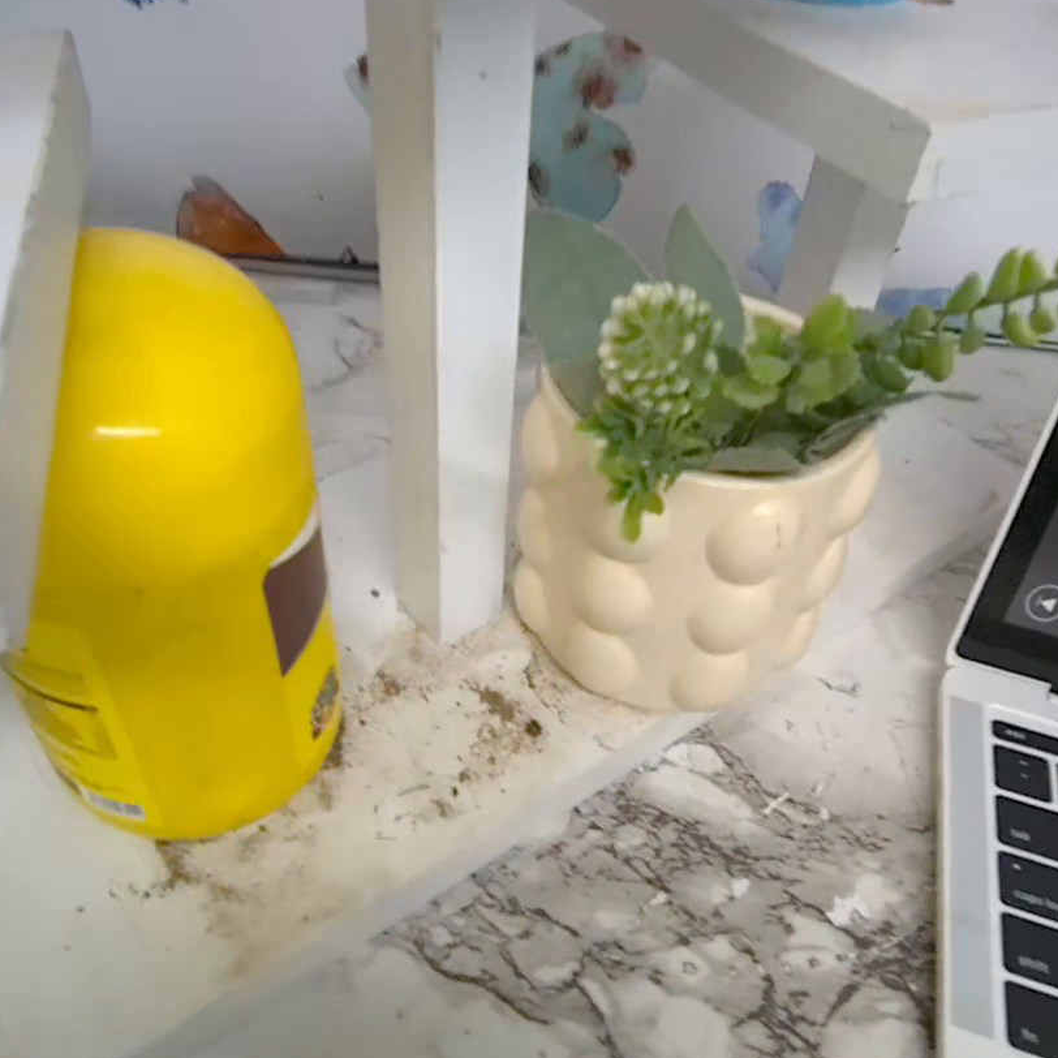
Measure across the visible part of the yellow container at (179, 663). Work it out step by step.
Real size ≈ 12.3 cm
Opposite edges: (146, 834), (246, 279)
Apparent size = √((246 - 146)² + (834 - 279)²) = 564 px
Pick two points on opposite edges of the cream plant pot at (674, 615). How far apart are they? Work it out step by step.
Real size ≈ 8.8 cm
Opposite edges: (517, 528), (837, 582)
Apparent size = √((837 - 517)² + (582 - 528)²) = 325 px
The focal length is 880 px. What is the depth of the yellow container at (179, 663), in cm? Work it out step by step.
Distance from the camera = focal length × real size / apparent size = 880 × 12.3 / 564 = 19.2 cm
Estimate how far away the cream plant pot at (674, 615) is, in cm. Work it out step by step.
Distance from the camera = focal length × real size / apparent size = 880 × 8.8 / 325 = 23.8 cm
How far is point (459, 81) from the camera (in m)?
0.171
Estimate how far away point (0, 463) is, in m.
0.097
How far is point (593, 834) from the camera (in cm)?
25.1
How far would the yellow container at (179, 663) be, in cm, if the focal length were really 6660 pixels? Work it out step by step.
Distance from the camera = focal length × real size / apparent size = 6660 × 12.3 / 564 = 145.2 cm
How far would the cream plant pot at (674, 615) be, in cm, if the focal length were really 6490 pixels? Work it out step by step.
Distance from the camera = focal length × real size / apparent size = 6490 × 8.8 / 325 = 175.7 cm
